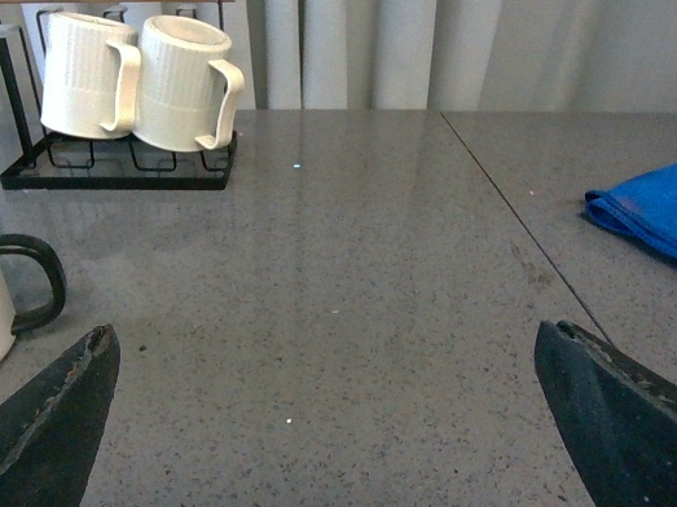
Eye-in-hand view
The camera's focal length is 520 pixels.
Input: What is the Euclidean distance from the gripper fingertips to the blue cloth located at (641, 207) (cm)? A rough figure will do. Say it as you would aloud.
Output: Forty-four centimetres.
